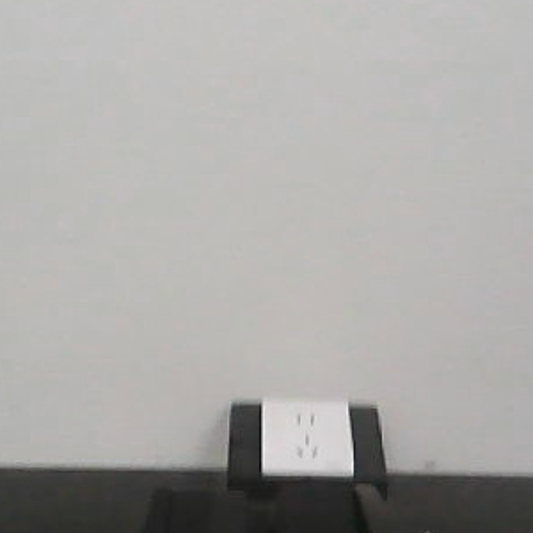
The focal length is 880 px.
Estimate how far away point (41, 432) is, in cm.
89.1
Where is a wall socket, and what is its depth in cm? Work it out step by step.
Location: (306, 434)
Opposite edges: (262, 438), (350, 438)
Size in pixels = 350 - 262 = 88 px
Actual size ≈ 8.5 cm
Depth = focal length * actual size / size in pixels = 880 * 8.5 / 88 = 85.0 cm
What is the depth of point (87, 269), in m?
0.863
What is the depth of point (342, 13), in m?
0.822
